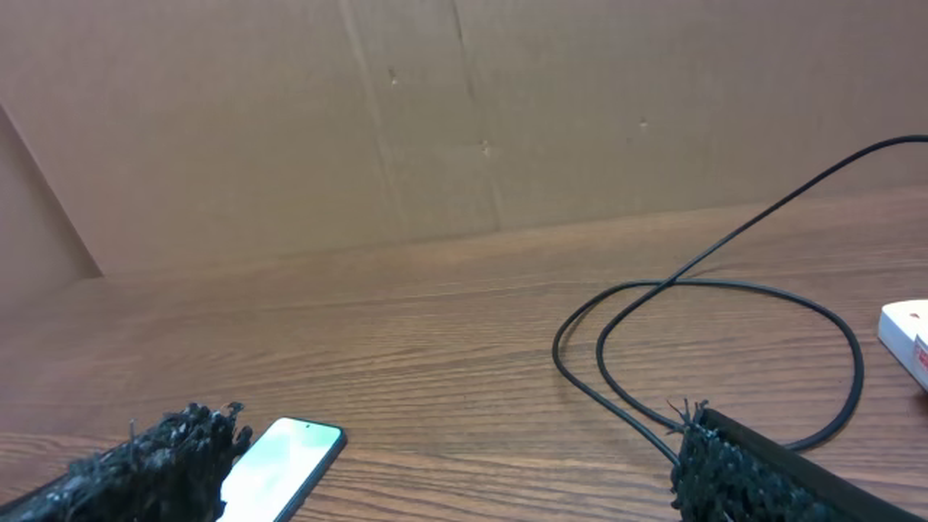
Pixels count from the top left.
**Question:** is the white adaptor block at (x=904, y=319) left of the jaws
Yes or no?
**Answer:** No

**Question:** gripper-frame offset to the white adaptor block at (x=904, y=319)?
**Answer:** 28.5 cm right; 8.9 cm down; 18.7 cm forward

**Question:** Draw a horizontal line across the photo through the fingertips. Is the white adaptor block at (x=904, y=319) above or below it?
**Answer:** Above

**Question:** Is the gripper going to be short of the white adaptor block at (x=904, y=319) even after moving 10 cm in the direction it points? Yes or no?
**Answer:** Yes

